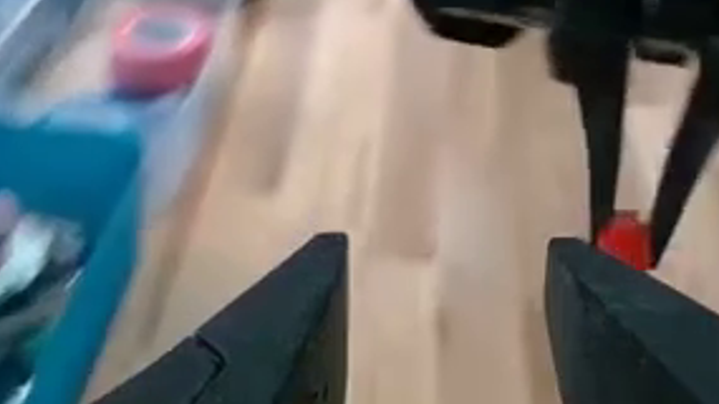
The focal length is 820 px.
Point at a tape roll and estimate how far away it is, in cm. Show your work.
Position in the image: (162, 36)
Edge pixels: (112, 50), (208, 50)
Apparent size = 208 - 112 = 96 px
True size ~ 5.7 cm
Distance from the camera = focal length * true size / apparent size = 820 * 5.7 / 96 = 48.7 cm
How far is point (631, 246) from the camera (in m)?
0.285
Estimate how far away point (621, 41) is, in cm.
28.9
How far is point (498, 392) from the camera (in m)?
0.384
